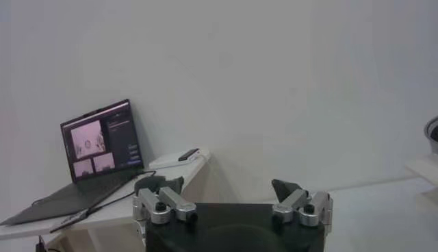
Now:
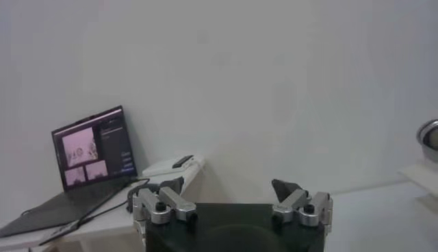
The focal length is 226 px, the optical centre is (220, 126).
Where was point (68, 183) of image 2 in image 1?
[77, 175]
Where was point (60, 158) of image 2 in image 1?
[69, 150]
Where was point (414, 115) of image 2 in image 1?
[423, 110]
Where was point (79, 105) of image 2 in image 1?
[86, 98]
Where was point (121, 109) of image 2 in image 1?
[128, 102]
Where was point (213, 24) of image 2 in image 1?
[219, 18]
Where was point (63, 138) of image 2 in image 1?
[72, 131]
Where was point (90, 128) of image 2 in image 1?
[98, 121]
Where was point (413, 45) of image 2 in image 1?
[423, 39]
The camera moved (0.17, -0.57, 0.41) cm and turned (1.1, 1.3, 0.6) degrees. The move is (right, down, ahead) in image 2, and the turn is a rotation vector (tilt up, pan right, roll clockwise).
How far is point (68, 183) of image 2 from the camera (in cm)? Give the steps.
Same point in image 1: (77, 175)
Lens distortion: small
With the camera's turn undone = (77, 175) rotated by (-1.1, -1.3, -0.6) degrees = (70, 182)
Disparity in x = 70 - 68 = 2 px, too small to triangulate
Depth by eye ≈ 87.2 cm
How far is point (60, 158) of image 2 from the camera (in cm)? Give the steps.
Same point in image 1: (69, 150)
Lens distortion: small
With the camera's turn undone = (69, 150) rotated by (-1.1, -1.3, -0.6) degrees = (61, 156)
Disparity in y = 156 - 158 = -2 px, too small to triangulate
Depth by eye ≈ 88.1 cm
